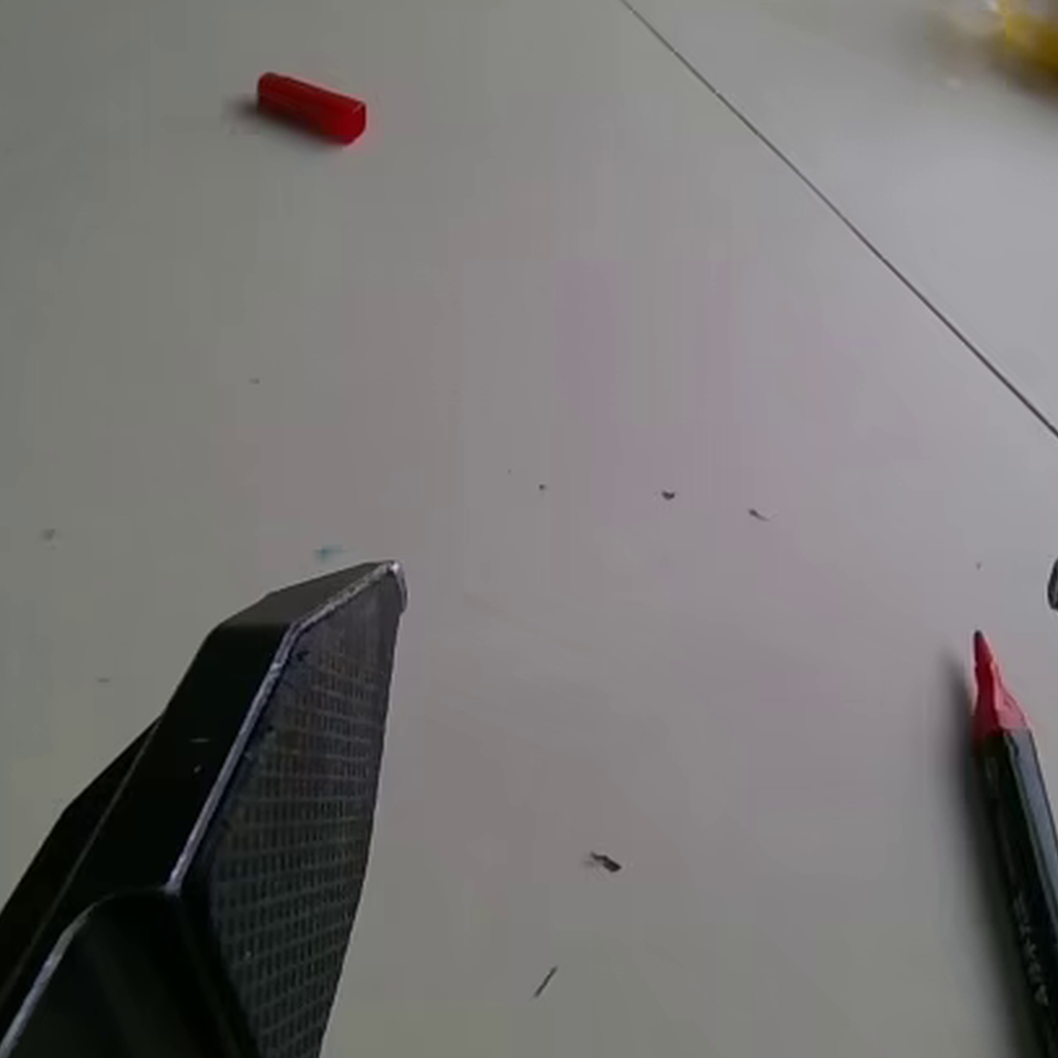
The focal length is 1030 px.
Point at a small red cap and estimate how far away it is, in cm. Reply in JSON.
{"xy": [335, 115], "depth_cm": 32.0}
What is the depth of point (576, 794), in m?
0.196
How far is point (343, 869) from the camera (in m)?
0.081
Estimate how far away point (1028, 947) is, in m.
0.189
